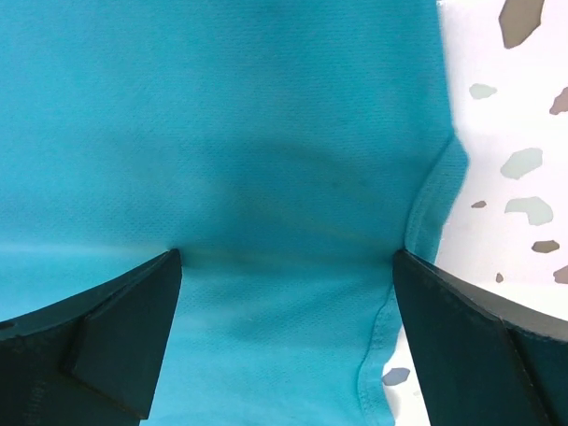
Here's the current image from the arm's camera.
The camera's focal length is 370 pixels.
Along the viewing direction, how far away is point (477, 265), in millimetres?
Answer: 150 mm
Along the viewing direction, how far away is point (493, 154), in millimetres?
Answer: 128 mm
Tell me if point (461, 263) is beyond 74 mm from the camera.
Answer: Yep
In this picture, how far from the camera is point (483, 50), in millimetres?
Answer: 113 mm
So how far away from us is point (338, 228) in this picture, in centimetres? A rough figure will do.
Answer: 14 cm
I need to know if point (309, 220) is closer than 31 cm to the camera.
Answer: Yep
